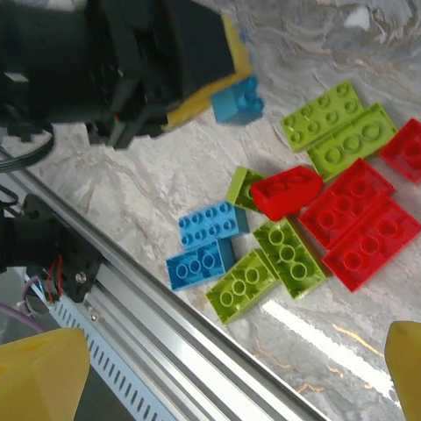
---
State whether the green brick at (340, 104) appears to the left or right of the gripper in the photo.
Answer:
right
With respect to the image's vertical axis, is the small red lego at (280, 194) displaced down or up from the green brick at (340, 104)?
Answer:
down
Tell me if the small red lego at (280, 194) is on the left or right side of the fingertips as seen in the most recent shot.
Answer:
right
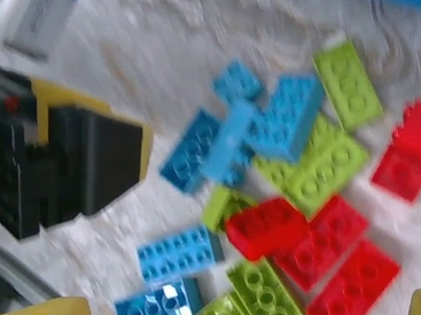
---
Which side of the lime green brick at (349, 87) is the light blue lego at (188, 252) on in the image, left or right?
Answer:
left
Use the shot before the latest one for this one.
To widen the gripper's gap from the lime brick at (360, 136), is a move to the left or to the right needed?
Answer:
left
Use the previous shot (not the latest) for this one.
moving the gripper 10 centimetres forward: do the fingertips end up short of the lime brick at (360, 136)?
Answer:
yes
